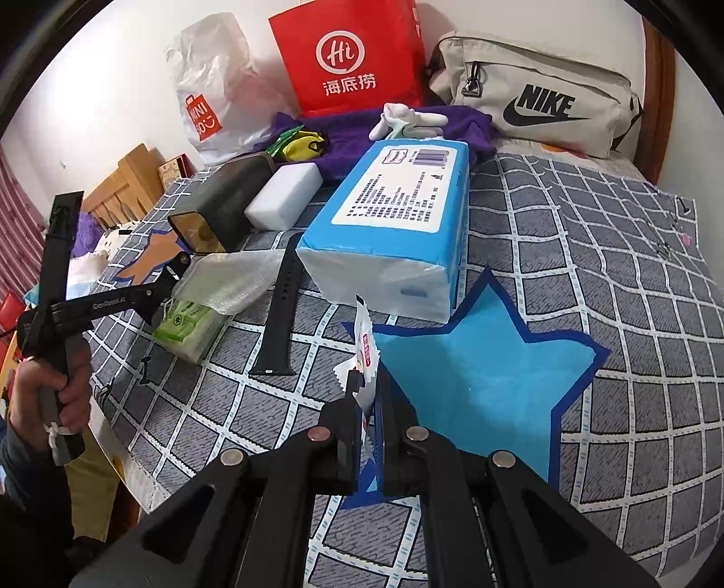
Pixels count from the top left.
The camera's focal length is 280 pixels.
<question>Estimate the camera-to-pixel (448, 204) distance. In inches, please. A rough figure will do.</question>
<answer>~6 in</answer>
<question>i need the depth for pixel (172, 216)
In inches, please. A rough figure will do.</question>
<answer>~9 in</answer>
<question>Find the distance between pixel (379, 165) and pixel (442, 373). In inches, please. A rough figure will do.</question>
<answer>~6 in</answer>
